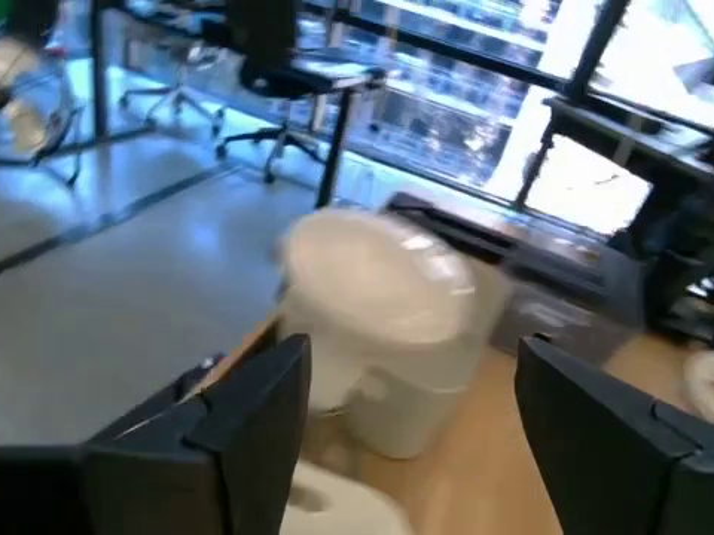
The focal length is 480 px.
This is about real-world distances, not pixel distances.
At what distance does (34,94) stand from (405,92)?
2133 mm

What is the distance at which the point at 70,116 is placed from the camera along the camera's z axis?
2.338m

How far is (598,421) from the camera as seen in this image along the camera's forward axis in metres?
0.071

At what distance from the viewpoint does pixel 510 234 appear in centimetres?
67.0

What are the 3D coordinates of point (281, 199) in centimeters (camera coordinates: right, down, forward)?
(-41.7, -37.7, 269.9)

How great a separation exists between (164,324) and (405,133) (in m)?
2.326

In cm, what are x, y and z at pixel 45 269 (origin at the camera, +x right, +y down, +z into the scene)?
(-110.1, 0.8, 170.8)

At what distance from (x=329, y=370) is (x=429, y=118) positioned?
328.4 centimetres

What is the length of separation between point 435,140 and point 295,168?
3.290 ft

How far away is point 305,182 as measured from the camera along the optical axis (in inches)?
117.03

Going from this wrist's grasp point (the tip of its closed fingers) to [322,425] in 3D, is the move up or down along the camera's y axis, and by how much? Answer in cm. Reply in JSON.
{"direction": "down", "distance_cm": 8.9}

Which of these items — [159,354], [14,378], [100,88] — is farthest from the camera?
[100,88]

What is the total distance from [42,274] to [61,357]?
0.439 metres

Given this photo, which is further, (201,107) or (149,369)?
(201,107)

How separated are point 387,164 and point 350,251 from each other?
3.178 meters

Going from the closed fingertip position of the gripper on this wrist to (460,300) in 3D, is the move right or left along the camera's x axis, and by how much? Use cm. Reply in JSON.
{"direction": "right", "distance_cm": 3.8}

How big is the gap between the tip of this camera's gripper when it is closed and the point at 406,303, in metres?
0.095

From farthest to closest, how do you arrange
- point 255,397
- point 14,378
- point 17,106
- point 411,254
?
point 17,106
point 14,378
point 411,254
point 255,397

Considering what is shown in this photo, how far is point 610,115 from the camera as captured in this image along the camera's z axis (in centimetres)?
110.4

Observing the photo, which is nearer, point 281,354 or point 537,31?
point 281,354

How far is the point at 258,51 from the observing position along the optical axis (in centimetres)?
187.7

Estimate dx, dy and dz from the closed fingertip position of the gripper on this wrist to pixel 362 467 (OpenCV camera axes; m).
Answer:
(-0.009, 0.117, 0.219)

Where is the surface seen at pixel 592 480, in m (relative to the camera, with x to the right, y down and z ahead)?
(0.037, 0.033, 0.073)

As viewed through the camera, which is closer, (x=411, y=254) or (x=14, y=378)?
(x=411, y=254)

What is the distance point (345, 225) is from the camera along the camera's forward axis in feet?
0.747

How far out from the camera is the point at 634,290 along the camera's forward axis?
531mm

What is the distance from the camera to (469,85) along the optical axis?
10.275 feet
